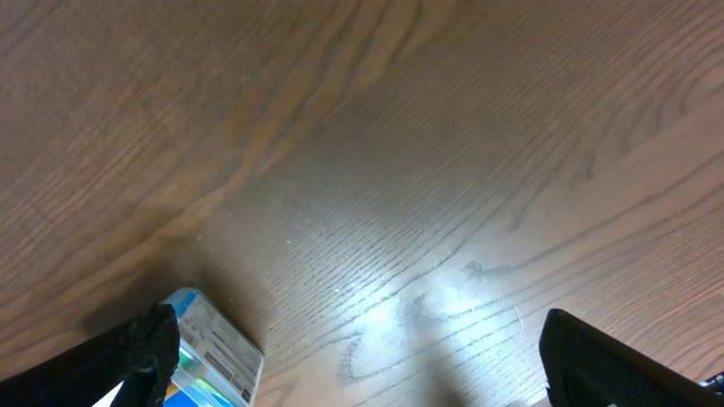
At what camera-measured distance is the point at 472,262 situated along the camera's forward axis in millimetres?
337

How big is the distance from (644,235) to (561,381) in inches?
12.62

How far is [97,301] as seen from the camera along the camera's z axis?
1.142 ft

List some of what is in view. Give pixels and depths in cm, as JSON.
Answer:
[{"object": "small blue-and-white box", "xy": [215, 353], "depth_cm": 31.0}]

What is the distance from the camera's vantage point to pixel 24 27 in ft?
0.92

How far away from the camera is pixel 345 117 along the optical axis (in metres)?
0.30

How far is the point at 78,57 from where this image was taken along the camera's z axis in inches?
11.23

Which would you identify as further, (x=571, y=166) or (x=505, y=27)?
(x=571, y=166)

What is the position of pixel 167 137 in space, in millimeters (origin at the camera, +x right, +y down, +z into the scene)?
(-158, -54, 303)

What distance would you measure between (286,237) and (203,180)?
8.7cm

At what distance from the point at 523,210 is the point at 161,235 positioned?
32.3 centimetres

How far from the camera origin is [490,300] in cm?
34.8

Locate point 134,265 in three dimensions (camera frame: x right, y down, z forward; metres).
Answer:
(-0.208, 0.058, 0.337)

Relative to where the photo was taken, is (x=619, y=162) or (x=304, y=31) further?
(x=619, y=162)

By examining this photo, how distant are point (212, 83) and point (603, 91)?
0.31 m

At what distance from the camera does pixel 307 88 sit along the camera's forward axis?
0.957ft

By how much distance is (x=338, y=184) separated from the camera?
31.5 cm

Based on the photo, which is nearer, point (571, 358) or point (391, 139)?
point (571, 358)
